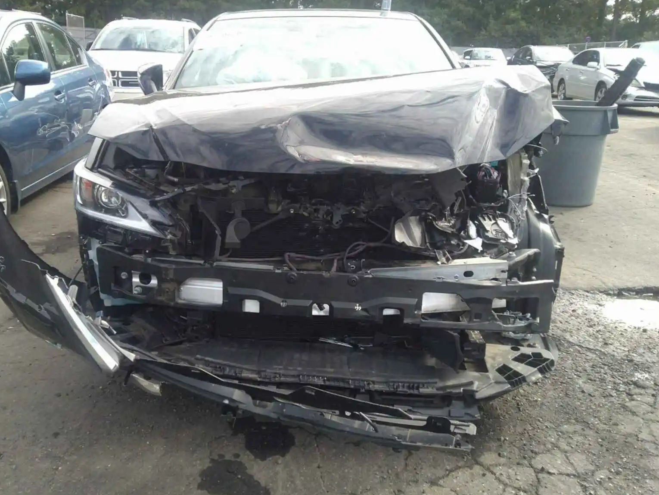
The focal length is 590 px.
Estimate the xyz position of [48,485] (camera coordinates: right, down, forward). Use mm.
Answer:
(-1142, 964, 2340)

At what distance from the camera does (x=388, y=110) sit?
8.24 feet

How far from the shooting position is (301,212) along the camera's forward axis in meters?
2.54

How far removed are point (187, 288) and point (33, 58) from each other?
415 cm

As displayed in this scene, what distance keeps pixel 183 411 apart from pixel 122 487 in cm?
55

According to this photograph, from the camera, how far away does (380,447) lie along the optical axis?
2718mm

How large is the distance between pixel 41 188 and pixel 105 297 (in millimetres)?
3858

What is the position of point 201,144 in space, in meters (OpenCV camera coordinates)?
(-0.51, -0.41, 2.36)

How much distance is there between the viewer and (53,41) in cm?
600

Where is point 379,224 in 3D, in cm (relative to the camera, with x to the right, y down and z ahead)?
(22, -10, 261)

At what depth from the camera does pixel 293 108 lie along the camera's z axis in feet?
8.14

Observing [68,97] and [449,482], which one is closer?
[449,482]

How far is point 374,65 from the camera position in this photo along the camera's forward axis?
392cm

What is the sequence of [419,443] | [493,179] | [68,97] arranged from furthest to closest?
1. [68,97]
2. [493,179]
3. [419,443]

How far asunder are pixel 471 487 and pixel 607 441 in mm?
783

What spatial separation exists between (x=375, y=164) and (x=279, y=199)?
480mm

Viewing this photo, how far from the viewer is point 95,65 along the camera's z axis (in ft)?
22.9

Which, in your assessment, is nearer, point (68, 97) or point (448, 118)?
point (448, 118)

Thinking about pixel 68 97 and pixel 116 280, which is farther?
pixel 68 97

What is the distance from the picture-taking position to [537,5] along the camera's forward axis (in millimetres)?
41820

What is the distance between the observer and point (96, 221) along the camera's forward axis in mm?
2579

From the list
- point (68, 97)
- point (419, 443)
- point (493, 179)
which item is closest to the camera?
point (419, 443)

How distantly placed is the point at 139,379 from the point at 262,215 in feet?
2.80
